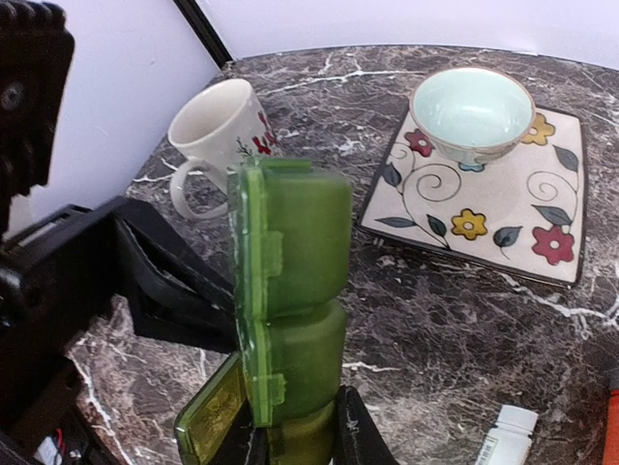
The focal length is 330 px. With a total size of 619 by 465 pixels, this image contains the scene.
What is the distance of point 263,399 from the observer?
0.207ft

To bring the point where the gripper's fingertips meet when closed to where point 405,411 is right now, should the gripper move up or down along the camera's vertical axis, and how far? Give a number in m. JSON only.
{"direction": "down", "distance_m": 0.085}

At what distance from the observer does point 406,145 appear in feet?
1.096

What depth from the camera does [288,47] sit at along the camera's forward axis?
0.615 metres

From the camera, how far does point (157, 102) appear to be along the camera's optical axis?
2.023ft

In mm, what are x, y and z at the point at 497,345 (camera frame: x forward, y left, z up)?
(218, -155, -88)

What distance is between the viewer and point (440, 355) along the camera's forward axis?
23.4 cm

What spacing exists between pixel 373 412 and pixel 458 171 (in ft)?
0.771

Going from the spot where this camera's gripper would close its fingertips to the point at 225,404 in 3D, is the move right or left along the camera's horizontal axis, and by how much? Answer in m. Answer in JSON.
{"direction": "left", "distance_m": 0.023}

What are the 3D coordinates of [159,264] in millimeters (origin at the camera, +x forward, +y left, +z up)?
(123, 56, -13)

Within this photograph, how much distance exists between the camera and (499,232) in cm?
25.4

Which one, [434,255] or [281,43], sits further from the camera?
[281,43]

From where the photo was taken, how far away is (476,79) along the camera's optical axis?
28.0cm

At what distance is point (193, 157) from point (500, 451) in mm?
330

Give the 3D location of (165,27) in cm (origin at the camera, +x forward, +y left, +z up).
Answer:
(57.8, 28.9, 44.1)

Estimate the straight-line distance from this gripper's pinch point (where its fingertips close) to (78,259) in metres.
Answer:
0.094

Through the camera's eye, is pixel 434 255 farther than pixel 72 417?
No

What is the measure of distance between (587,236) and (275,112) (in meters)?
0.439

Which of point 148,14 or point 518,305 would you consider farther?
point 148,14

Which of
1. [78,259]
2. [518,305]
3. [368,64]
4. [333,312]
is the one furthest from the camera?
[368,64]

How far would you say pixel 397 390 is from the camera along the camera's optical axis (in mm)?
233

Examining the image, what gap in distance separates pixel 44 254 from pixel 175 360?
10.84 inches

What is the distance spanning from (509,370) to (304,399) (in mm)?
222

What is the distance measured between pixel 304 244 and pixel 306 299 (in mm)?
11

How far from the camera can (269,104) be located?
1.657ft

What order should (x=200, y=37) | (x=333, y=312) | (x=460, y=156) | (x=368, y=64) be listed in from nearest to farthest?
(x=333, y=312) → (x=460, y=156) → (x=368, y=64) → (x=200, y=37)

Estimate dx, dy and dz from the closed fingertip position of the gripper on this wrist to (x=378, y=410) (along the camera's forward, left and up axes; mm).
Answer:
(137, -61, -87)
